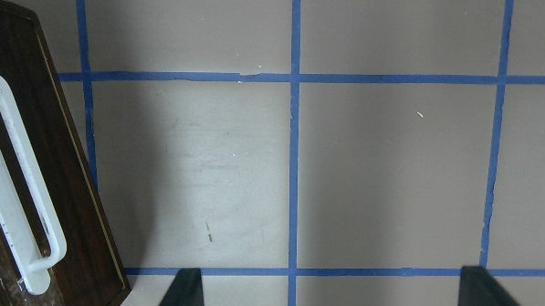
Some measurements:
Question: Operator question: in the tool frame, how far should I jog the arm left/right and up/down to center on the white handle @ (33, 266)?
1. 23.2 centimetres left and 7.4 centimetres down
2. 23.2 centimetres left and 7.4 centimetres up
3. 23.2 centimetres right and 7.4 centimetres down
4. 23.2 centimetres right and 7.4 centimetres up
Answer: 1. 23.2 centimetres left and 7.4 centimetres down

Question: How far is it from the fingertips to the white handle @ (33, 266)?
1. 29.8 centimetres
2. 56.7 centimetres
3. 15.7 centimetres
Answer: 1. 29.8 centimetres

